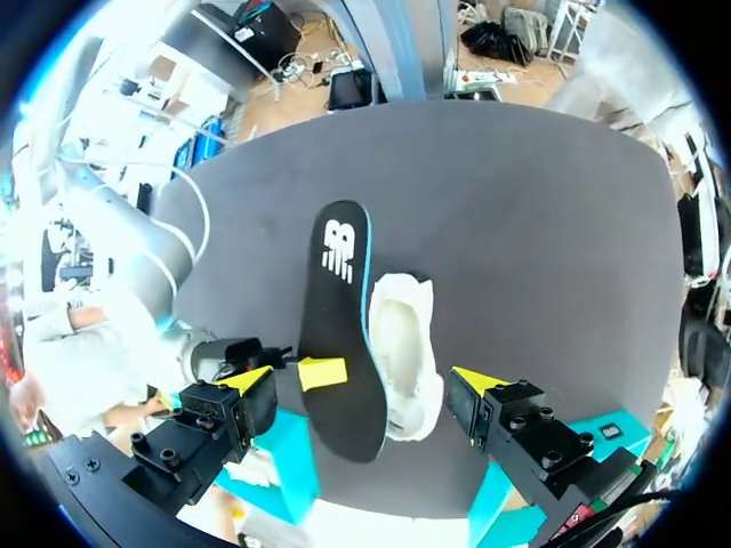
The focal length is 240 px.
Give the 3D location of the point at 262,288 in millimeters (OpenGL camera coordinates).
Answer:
(-212, -18, -477)

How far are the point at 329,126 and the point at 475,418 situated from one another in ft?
1.698

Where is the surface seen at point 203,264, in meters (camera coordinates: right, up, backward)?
(-0.418, 0.041, -0.536)

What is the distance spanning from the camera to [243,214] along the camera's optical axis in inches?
19.17

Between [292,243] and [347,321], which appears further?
[292,243]

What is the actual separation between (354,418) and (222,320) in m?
0.470

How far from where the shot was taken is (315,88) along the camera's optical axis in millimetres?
1240

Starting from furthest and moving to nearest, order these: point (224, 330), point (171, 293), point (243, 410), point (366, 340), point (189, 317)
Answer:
1. point (189, 317)
2. point (224, 330)
3. point (171, 293)
4. point (366, 340)
5. point (243, 410)

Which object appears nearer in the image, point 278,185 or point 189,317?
point 278,185

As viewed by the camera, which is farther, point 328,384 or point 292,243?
point 292,243

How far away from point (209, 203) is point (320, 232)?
1.630 feet

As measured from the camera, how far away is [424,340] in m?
0.299

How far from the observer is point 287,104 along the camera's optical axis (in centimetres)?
130.9

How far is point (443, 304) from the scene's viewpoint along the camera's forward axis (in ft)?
1.229

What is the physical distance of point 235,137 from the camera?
145.6 centimetres

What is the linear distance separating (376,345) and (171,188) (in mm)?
834

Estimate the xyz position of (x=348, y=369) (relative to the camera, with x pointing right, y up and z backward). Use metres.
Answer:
(-0.013, -0.079, -0.203)

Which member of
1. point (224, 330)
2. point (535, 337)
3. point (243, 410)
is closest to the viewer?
point (243, 410)

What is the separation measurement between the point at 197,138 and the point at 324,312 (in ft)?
7.299

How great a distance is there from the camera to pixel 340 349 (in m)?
0.206

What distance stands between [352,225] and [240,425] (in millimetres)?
185

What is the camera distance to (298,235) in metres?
0.446

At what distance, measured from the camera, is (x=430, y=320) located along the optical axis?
37.8 centimetres
